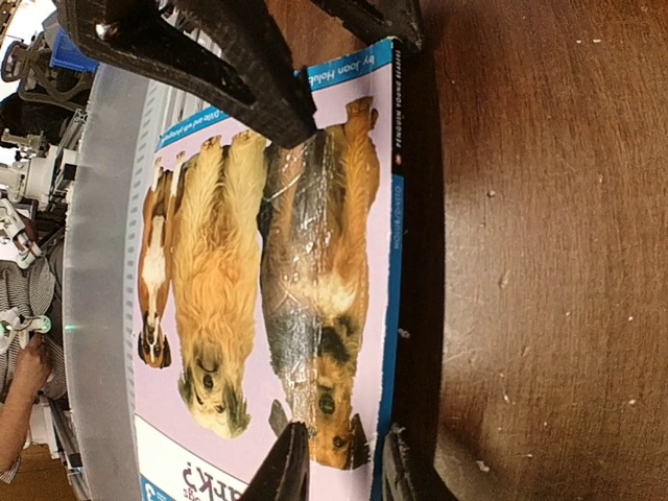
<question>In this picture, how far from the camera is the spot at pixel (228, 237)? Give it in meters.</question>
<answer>0.130 m</answer>
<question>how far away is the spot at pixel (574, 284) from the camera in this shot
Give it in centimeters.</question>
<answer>7.8 cm</answer>
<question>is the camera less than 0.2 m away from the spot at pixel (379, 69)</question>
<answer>yes</answer>
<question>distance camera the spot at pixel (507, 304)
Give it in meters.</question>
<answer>0.090 m</answer>
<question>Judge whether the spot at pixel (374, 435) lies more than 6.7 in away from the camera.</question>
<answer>no</answer>
